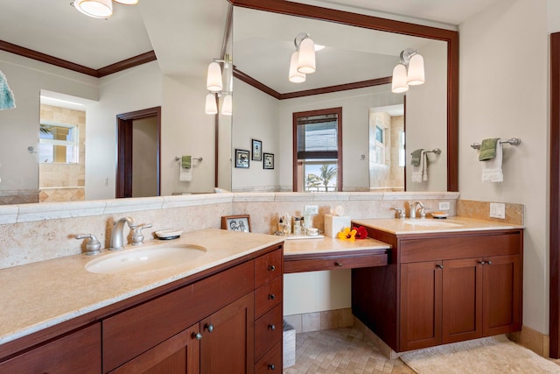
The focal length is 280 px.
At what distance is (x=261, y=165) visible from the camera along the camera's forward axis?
224 centimetres

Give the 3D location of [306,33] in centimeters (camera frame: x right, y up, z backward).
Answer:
(21, 121, -224)

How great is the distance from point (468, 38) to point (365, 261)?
7.28ft

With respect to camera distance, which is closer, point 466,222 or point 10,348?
point 10,348

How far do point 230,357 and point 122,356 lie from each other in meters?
0.54

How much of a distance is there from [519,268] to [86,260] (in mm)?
2679

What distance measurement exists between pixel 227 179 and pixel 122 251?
3.17ft

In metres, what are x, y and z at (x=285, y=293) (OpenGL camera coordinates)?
(0.04, -0.84, -2.23)

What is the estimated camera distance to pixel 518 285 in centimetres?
205

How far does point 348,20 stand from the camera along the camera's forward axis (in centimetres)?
234

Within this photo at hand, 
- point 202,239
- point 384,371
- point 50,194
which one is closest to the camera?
point 50,194

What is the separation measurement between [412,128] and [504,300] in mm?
1500

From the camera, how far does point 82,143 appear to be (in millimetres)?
1213

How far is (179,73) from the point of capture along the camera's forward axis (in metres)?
1.73

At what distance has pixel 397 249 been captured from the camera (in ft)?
5.91

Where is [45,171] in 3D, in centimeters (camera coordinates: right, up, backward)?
(-92, 6, -111)

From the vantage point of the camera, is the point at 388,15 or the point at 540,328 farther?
the point at 388,15

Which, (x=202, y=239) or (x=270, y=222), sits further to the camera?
(x=270, y=222)

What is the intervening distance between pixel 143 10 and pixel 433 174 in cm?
251

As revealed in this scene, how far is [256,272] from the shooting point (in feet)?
4.48

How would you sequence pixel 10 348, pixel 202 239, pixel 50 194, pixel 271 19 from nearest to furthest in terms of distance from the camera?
pixel 10 348 < pixel 50 194 < pixel 202 239 < pixel 271 19

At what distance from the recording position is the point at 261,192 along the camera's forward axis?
2.18 m

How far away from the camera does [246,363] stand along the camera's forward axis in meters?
1.31
